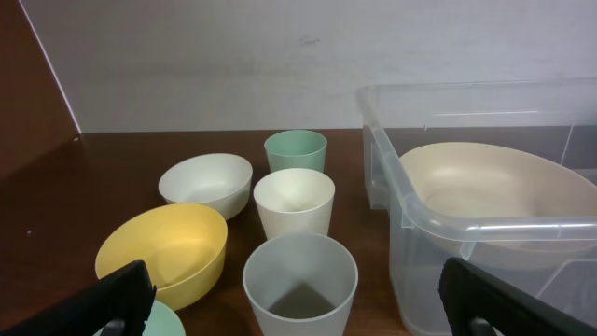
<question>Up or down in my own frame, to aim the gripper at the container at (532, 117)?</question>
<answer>down</answer>
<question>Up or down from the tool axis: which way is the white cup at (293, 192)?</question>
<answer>down</answer>
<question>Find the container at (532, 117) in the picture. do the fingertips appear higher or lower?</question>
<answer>lower</answer>
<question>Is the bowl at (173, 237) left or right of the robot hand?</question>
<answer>left</answer>
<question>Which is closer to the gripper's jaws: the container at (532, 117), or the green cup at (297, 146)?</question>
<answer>green cup</answer>
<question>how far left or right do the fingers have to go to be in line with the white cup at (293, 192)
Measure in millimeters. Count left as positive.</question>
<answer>7</answer>
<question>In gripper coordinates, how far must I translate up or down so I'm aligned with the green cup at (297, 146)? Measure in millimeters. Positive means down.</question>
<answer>81</answer>
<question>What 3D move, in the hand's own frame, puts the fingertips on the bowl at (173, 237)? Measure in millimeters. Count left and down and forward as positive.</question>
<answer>[144, 149, 202]</answer>
